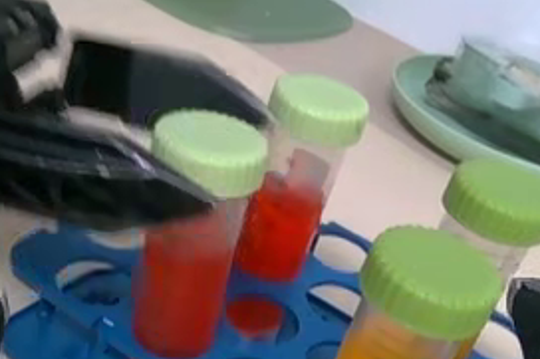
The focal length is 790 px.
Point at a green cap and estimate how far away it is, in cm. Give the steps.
Position in the image: (425, 276)
Edges: (372, 251), (491, 311)
Span in pixels = √((491 − 372)² + (311 − 251)²) = 133 px
Actual span ≈ 3.1 cm
Distance from the camera = focal length × actual span ÷ span in pixels = 790 × 3.1 ÷ 133 = 18.4 cm
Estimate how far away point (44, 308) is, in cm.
30.0
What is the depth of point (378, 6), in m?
0.72
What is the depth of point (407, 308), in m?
0.19
